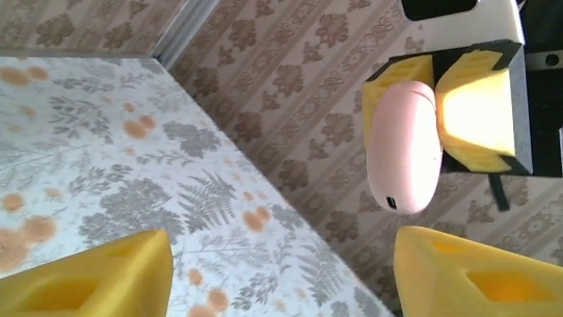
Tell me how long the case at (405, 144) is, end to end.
4.9 centimetres
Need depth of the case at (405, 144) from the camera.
14.2 centimetres
